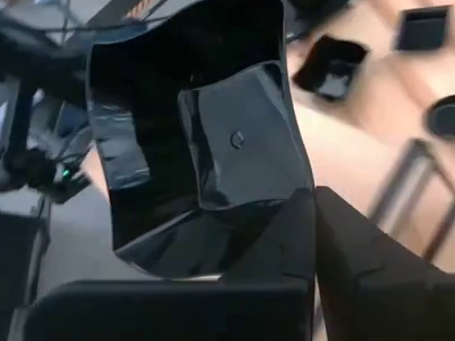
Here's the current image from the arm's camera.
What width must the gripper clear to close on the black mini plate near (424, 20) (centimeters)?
5.7 centimeters.
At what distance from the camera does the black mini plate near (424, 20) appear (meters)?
0.457 meters.
